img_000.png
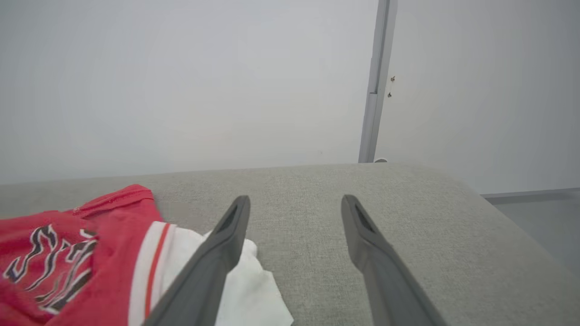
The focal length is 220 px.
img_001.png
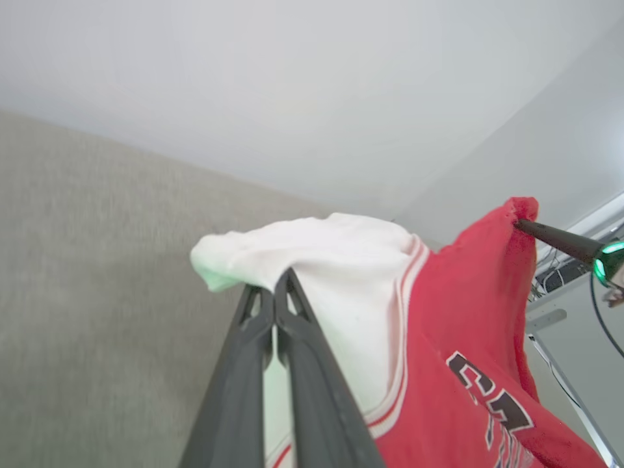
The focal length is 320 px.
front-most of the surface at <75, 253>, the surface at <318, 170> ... the surface at <75, 253>
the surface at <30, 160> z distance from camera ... 19.9 cm
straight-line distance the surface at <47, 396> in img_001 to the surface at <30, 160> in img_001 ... 16.0 cm
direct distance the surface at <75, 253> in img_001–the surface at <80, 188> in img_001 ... 5.7 cm
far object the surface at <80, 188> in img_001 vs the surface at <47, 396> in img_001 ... the surface at <80, 188> in img_001
